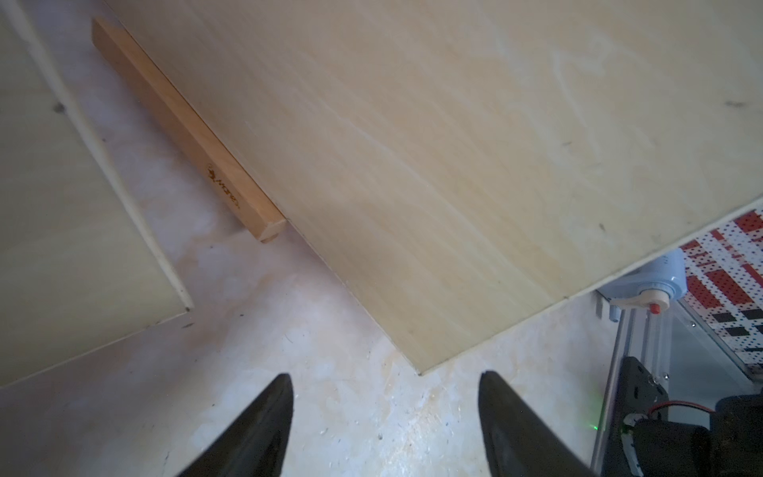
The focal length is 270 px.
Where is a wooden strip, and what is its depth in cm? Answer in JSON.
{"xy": [171, 110], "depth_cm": 20.2}
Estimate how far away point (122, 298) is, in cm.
12.8
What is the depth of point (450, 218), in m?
0.142
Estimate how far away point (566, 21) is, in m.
0.096
